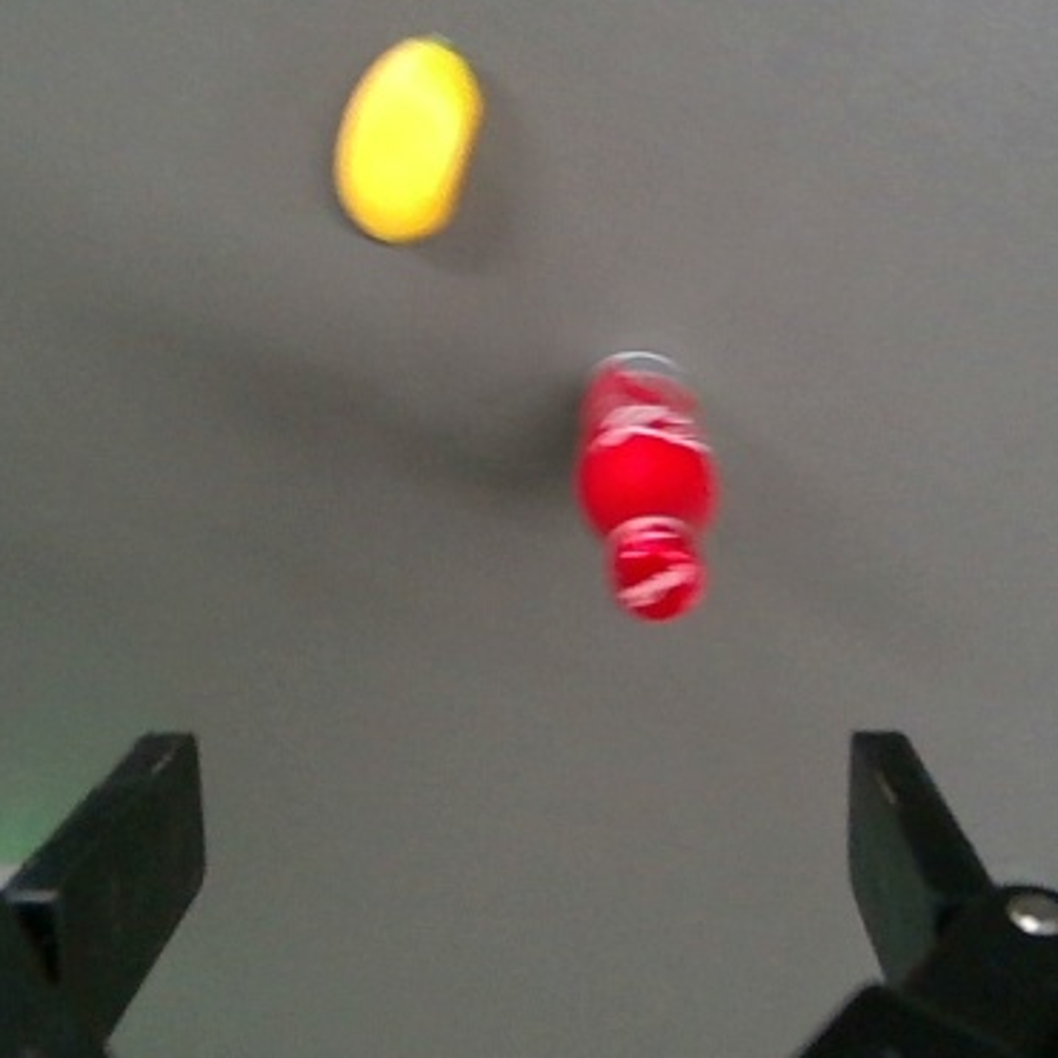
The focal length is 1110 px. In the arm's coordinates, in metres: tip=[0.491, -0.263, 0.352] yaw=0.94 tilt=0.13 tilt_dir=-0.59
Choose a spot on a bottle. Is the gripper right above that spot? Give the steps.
Bottle: pixel (647, 464)
Going straight down, the gripper lands at: (558, 292)
Gap right in the picture: about 0.032 m
Gap up in the picture: about -0.035 m
Picture right, in the arm's axes = (cos(yaw), sin(yaw)) = (cos(0.94), sin(0.94)) = (0.590, 0.808)
Picture up, in the arm's axes = (-sin(yaw), cos(yaw)) = (-0.808, 0.590)
Move = gap right * picture right + gap up * picture up = 0.032 * (0.590, 0.808) + (-0.035) * (-0.808, 0.590) = (0.047, 0.005) m
Target = tip + move = (0.491, -0.263) + (0.047, 0.005) = (0.538, -0.258) m
Length of the move = sqrt(0.047^2 + 0.005^2) = 0.047 m
Lined up (within 0.02 m)? 0.047 >= 0.02, so no
